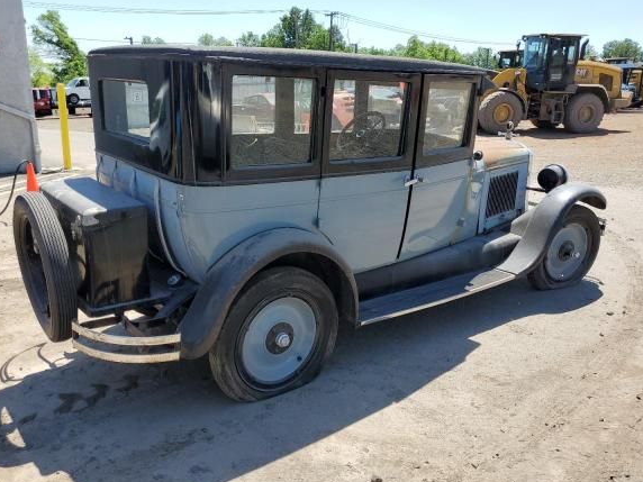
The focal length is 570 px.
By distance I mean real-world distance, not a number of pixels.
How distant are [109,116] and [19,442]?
2.20 metres

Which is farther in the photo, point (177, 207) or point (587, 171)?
point (587, 171)

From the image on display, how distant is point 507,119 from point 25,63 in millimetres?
12948

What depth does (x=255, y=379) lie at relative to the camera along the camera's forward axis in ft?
11.5

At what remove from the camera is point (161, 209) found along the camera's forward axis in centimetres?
335

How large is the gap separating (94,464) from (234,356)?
911mm

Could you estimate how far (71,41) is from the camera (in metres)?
49.5

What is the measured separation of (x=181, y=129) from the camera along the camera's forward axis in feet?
10.0

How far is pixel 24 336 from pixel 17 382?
679 mm

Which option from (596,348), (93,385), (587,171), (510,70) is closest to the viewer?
(93,385)

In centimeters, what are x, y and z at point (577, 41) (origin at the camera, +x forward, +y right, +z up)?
(1753, 778, 609)

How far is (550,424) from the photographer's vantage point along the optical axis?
11.0 feet

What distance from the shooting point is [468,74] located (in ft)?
14.2

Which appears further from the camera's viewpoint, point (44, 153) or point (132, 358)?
point (44, 153)

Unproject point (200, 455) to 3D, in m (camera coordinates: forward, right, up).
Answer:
(3.00, -0.64, -1.14)

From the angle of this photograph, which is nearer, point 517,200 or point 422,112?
point 422,112

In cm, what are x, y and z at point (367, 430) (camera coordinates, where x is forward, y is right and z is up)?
(326, 26, -109)

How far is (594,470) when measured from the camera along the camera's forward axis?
9.73 feet

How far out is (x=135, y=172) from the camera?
3.64 m

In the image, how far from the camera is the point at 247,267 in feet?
10.3

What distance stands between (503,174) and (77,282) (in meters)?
3.72

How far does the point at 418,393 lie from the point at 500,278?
56.7 inches

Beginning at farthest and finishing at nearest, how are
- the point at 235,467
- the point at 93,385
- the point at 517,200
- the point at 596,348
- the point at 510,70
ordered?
the point at 510,70, the point at 517,200, the point at 596,348, the point at 93,385, the point at 235,467
